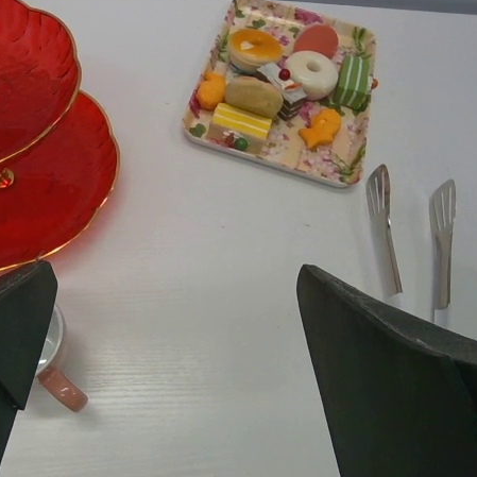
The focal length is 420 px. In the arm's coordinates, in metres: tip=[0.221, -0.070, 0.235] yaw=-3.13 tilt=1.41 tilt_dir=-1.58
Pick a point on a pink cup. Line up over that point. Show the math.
Pink cup: at (64, 389)
Spot straight below the gripper: (154, 379)
Error right in the picture ≈ -0.061 m
Error up in the picture ≈ -0.019 m
Picture right, in the arm's axes = (cos(yaw), sin(yaw)) = (cos(-3.13), sin(-3.13)) = (-1.000, -0.012)
Picture up, in the arm's axes = (-sin(yaw), cos(yaw)) = (0.012, -1.000)
Move = error right * picture right + error up * picture up = -0.061 * (-1.000, -0.012) + (-0.019) * (0.012, -1.000) = (0.061, 0.020) m
Goal = tip + move = (0.221, -0.070) + (0.061, 0.020) = (0.282, -0.050) m
Length of the move = sqrt(0.061^2 + 0.020^2) = 0.064 m
Lined up to begin with (within 0.02 m)? 0.064 >= 0.02, so no
